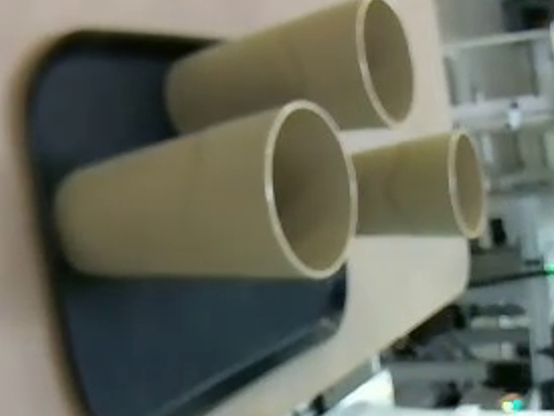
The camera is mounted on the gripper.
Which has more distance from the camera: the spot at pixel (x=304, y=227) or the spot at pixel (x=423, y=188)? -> the spot at pixel (x=423, y=188)
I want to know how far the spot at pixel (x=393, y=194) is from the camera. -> 55.5 cm
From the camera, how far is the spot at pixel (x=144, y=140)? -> 49.3 cm
